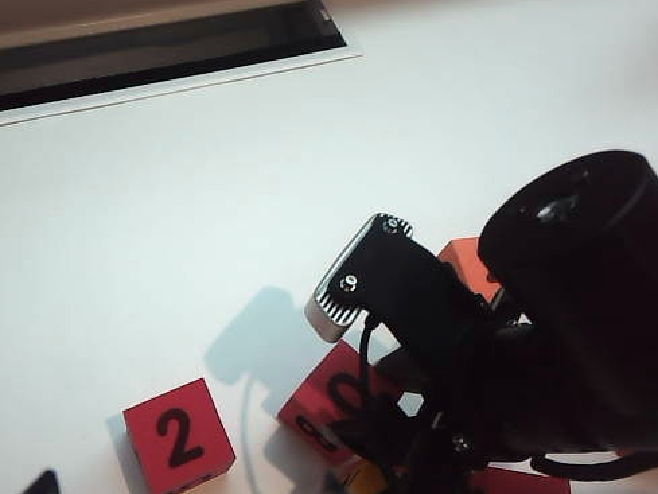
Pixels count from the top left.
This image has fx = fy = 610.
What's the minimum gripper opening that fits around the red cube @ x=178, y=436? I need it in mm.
50
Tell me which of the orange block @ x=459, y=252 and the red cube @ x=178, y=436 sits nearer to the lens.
red cube
